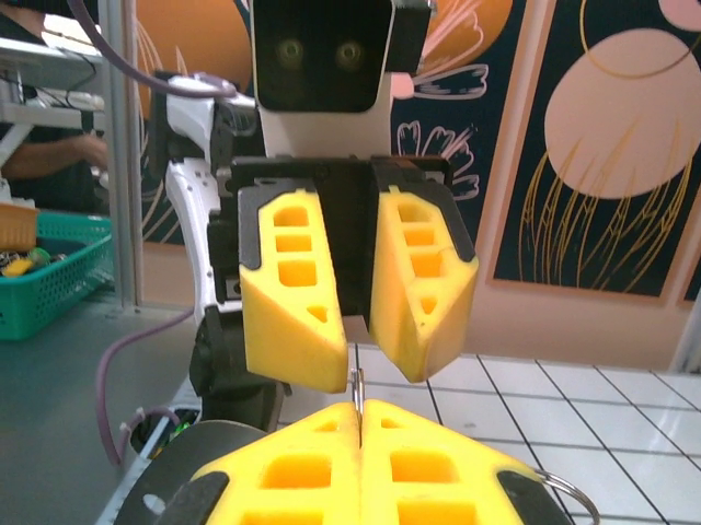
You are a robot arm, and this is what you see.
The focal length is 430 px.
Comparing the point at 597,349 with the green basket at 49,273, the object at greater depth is the point at 597,349.
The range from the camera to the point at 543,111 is 66.8 cm.
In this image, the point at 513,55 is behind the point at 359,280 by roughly 45.8 cm.
